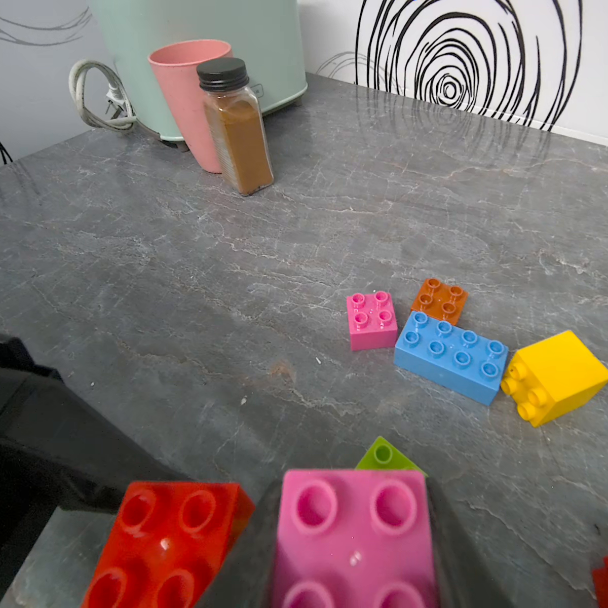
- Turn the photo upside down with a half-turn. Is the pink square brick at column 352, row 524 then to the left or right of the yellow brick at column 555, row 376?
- Right
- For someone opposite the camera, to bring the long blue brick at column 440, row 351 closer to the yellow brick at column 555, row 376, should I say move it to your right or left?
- Left
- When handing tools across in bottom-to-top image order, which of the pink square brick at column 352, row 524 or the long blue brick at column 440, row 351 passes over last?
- The long blue brick
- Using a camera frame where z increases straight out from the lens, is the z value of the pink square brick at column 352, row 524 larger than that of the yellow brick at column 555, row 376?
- No
